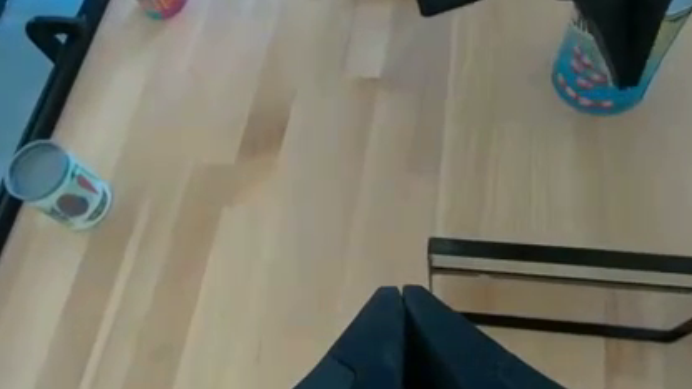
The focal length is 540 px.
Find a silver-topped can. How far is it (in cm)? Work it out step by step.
Location: (50, 180)
Edges: (44, 212), (74, 158)
Size in pixels = sqrt((74 - 44)**2 + (212 - 158)**2) = 62 px
Physical size ~ 6.1 cm
Depth = focal length * physical size / size in pixels = 540 * 6.1 / 62 = 53.1 cm
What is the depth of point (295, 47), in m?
0.64
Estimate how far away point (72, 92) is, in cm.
66.8
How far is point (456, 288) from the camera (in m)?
0.50
